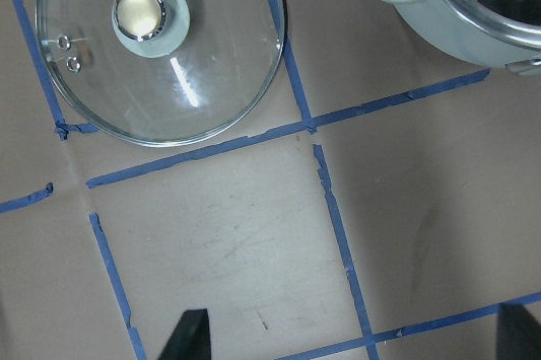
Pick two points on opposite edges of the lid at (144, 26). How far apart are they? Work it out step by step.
Physical size ≈ 24.4 cm
Endpoints: (36, 26), (286, 26)
Size in the image = 286 − 36 = 250 px
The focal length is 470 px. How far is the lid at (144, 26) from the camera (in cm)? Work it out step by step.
Depth = focal length × physical size ÷ size in the image = 470 × 24.4 ÷ 250 = 45.9 cm
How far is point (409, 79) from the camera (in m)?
0.460
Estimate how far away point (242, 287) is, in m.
0.491
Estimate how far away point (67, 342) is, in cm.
50.2
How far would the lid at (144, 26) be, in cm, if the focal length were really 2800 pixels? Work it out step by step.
Depth = focal length × physical size ÷ size in the image = 2800 × 24.4 ÷ 250 = 273.3 cm
